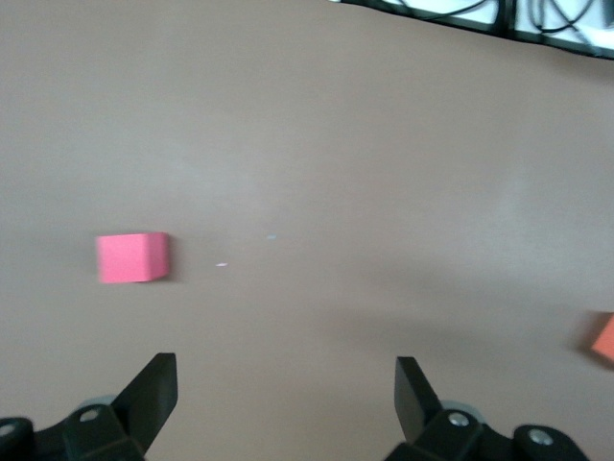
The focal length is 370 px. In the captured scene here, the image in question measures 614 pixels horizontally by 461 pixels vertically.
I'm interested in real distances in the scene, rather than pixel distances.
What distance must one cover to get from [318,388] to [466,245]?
11.25 inches

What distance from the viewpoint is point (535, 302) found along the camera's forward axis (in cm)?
51.1

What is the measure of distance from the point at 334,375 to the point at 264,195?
0.880ft

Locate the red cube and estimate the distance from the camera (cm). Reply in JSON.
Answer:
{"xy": [133, 257], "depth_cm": 45.8}

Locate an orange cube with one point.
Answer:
(603,338)

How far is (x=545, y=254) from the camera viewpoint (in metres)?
0.51

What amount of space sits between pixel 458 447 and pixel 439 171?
0.46 metres

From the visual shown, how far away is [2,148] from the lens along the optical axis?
1.701ft

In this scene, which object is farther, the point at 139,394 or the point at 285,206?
the point at 285,206

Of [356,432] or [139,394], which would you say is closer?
[139,394]

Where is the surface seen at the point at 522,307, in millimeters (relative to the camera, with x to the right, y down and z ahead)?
(294, 101, 511)

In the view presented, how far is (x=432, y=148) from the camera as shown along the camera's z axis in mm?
508

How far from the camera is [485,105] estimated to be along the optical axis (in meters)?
0.51

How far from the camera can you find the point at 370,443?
0.52 m

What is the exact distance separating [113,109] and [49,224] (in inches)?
7.32

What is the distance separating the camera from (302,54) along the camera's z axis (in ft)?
1.67

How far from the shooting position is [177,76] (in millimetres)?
511

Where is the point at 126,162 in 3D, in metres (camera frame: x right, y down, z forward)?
(-0.257, -0.100, 0.516)
